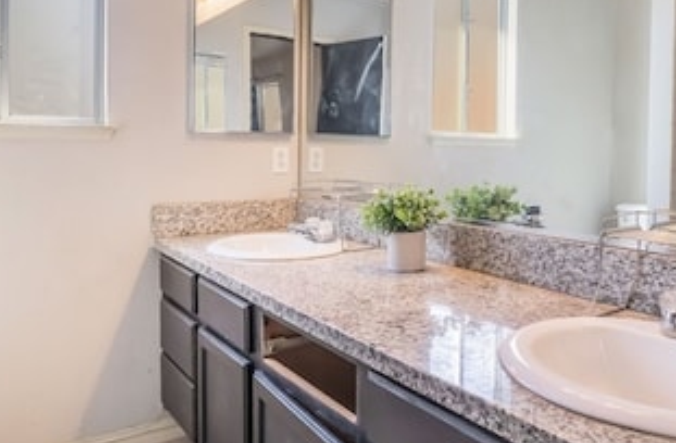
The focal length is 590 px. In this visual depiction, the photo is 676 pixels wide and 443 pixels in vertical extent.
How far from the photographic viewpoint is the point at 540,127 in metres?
1.53

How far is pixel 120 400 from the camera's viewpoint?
7.94 feet

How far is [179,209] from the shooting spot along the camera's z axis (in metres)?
2.39

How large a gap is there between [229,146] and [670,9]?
1.75 meters

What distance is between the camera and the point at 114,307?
236cm

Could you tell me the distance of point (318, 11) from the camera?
242 cm

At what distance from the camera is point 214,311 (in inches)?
72.4

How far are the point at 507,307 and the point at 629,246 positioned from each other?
0.97 feet

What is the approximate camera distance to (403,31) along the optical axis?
205 centimetres

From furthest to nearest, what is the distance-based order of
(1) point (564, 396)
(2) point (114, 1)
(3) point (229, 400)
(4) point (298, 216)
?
(4) point (298, 216), (2) point (114, 1), (3) point (229, 400), (1) point (564, 396)

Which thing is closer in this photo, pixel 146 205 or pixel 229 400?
pixel 229 400

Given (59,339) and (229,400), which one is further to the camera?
(59,339)

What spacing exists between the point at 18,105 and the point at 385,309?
1.56 metres

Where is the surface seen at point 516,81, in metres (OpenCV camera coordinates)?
(0.51, -0.40, 1.60)

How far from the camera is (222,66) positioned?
2.39m

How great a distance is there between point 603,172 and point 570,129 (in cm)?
17

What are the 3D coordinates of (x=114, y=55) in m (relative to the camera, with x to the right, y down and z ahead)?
(-0.75, -0.59, 2.23)

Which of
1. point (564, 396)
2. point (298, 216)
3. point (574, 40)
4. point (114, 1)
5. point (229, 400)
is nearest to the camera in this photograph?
point (564, 396)

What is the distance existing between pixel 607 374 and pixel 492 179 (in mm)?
775

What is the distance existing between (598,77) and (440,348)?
77 centimetres

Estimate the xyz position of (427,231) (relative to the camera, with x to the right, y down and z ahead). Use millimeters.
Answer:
(274, 26, 1756)

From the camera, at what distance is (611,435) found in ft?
2.25

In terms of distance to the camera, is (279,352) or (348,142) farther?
(348,142)
